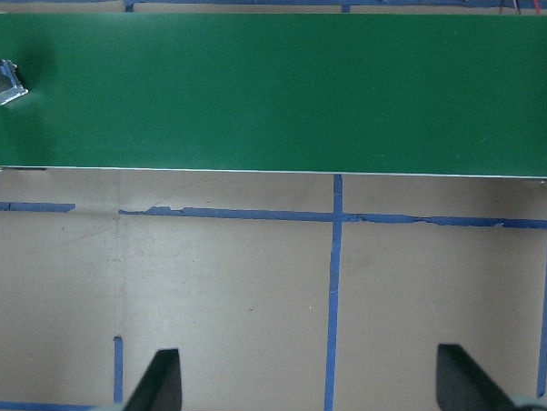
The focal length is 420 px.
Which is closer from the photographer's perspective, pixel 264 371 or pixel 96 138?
pixel 96 138

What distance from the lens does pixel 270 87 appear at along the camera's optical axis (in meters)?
0.394

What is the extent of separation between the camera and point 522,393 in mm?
469

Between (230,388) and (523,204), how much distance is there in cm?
38.9

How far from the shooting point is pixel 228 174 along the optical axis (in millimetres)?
473

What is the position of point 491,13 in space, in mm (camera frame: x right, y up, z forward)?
(234, 207, 445)

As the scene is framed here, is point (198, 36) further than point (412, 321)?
No

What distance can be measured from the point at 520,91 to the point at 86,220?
18.47 inches

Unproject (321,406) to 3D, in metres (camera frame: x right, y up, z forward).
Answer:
(0.055, -0.231, 0.483)

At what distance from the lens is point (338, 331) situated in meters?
0.477

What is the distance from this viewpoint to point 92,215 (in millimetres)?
484

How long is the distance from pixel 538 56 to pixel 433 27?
0.099 metres

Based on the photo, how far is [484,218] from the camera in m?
0.459

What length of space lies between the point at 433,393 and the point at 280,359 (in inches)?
6.99

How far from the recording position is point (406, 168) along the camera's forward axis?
389 mm

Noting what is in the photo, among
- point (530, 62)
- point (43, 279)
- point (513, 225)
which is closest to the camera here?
point (530, 62)

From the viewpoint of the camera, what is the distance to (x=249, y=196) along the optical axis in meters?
0.473

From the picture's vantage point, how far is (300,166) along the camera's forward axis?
0.395 m

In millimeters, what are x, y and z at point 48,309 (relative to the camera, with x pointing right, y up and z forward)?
(-263, -122, 495)

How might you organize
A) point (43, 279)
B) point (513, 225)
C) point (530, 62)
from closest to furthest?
point (530, 62) < point (513, 225) < point (43, 279)

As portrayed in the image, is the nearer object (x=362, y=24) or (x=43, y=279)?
(x=362, y=24)

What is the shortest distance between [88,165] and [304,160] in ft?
0.686

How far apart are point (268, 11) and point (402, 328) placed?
1.257ft
